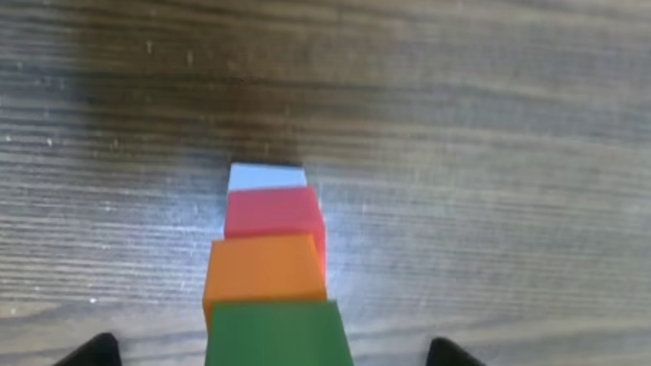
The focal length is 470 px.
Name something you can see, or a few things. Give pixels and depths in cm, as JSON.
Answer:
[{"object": "red cube", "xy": [273, 211], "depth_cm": 12.8}, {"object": "orange cube", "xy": [265, 269], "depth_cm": 10.3}, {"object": "pale cube", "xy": [265, 177], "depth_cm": 16.1}]

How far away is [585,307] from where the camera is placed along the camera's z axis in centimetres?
20.6

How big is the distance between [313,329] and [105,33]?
0.115 m

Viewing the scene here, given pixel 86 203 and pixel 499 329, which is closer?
pixel 86 203

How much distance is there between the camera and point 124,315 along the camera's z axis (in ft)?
0.582

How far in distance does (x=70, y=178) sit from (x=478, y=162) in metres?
0.145

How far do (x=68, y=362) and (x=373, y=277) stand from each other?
0.127 m

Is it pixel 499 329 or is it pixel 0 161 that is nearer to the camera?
pixel 0 161

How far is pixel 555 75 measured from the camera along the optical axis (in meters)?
0.170

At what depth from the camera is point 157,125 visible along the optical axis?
0.508 feet

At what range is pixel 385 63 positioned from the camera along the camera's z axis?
0.160 m

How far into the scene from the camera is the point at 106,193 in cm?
16.0

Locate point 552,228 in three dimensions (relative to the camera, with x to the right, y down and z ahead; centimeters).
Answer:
(8.7, 1.8, 19.1)

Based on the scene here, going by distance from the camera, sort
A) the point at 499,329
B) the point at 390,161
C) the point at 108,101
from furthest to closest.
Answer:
the point at 499,329 → the point at 390,161 → the point at 108,101

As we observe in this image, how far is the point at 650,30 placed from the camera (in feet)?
0.555

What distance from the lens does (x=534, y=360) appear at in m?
0.214

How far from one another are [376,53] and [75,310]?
5.86 inches

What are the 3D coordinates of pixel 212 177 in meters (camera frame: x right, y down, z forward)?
(-0.040, -0.002, 0.164)
